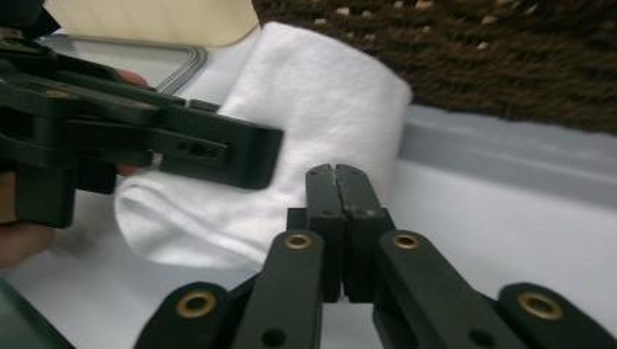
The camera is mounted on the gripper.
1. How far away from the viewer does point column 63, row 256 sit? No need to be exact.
approximately 16 centimeters
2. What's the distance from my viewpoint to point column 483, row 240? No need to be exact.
approximately 12 centimeters
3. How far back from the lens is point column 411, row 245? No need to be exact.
approximately 7 centimeters
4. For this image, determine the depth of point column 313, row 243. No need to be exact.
approximately 7 centimeters
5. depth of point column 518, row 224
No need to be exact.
approximately 12 centimeters
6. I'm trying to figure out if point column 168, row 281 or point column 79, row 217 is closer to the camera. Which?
point column 168, row 281
